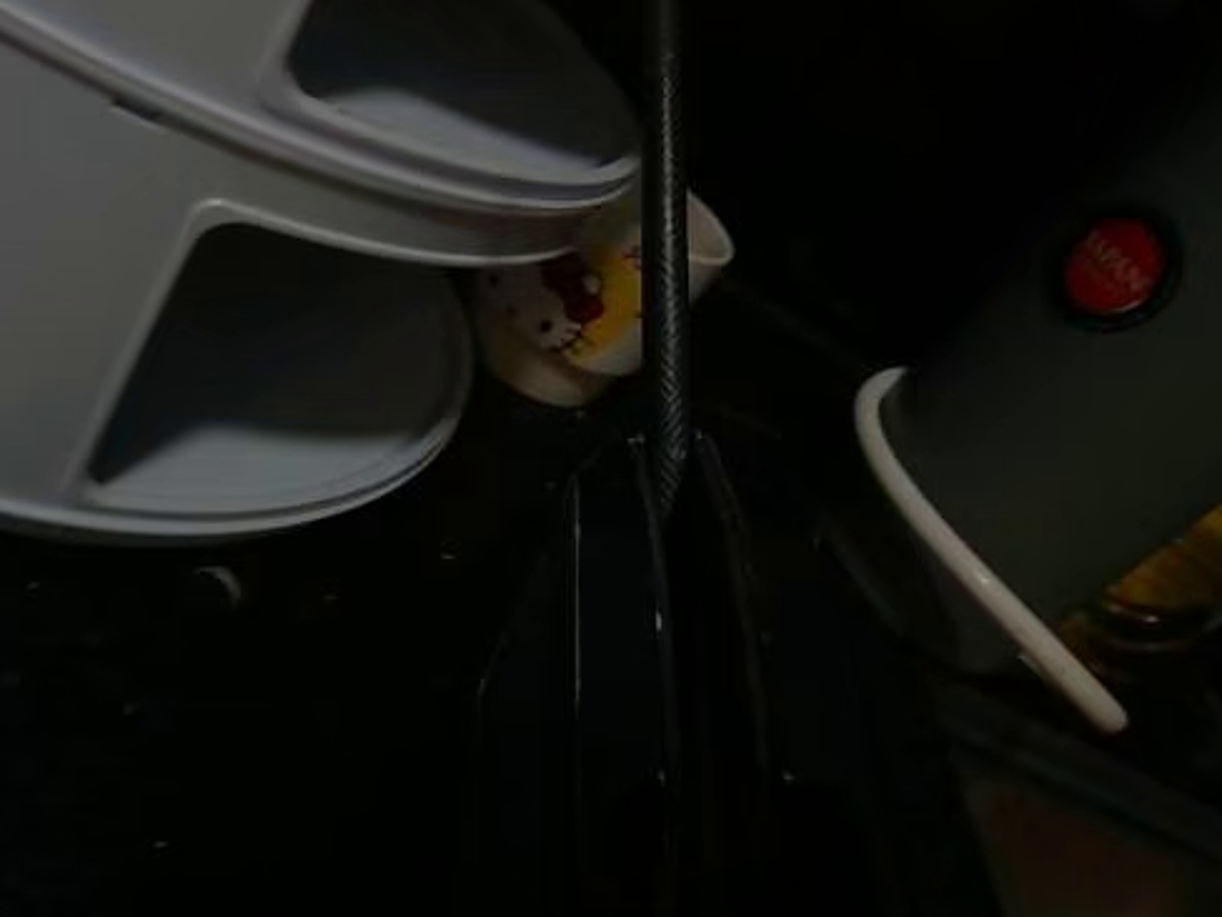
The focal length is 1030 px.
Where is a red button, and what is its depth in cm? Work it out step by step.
Position in the image: (1118, 261)
Edges: (1115, 219), (1115, 316)
Apparent span = 316 - 219 = 97 px
Real span: about 3.5 cm
Distance from the camera = focal length * real span / apparent span = 1030 * 3.5 / 97 = 37.2 cm
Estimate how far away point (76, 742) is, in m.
0.188
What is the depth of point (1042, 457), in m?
0.370
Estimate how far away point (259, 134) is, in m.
0.159
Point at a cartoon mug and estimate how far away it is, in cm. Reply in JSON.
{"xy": [562, 319], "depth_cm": 35.5}
